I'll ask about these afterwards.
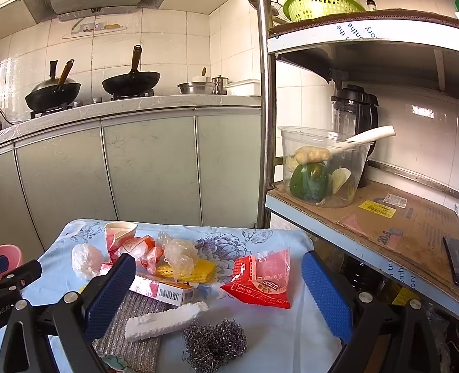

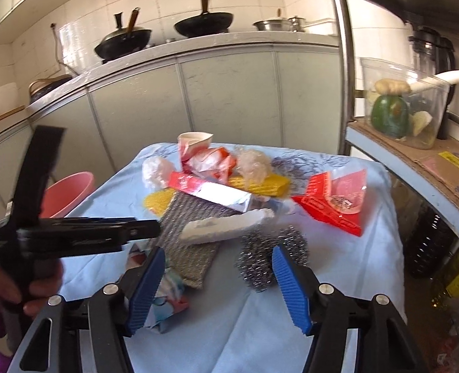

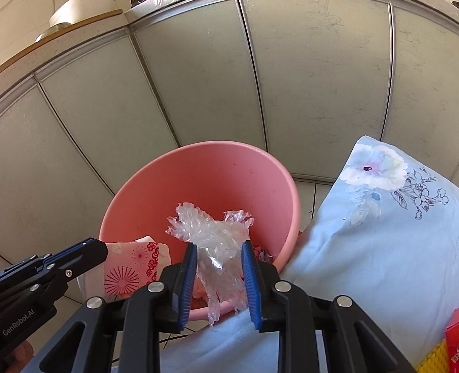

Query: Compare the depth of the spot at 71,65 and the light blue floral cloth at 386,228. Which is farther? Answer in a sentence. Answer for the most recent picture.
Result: The spot at 71,65 lies farther out.
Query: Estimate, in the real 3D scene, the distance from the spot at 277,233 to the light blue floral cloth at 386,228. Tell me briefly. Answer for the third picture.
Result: 146 mm or so.
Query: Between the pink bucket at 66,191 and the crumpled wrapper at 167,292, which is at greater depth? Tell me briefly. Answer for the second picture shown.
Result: The pink bucket, by depth.
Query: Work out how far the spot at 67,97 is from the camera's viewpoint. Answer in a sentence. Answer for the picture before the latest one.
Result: Its depth is about 628 mm.
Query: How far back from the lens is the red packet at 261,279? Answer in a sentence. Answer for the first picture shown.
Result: The camera is 250 mm from the red packet at 261,279.
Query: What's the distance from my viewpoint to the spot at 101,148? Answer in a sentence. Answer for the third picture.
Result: The depth is 515 mm.
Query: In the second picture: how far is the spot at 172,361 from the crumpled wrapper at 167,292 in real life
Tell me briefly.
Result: Around 63 mm.
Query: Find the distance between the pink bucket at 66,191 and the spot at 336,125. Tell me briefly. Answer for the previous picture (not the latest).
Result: About 1193 mm.
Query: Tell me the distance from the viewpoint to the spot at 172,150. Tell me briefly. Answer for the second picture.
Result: 447 mm from the camera.
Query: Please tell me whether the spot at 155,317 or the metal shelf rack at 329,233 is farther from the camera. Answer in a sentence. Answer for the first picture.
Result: The metal shelf rack at 329,233, it's more distant.
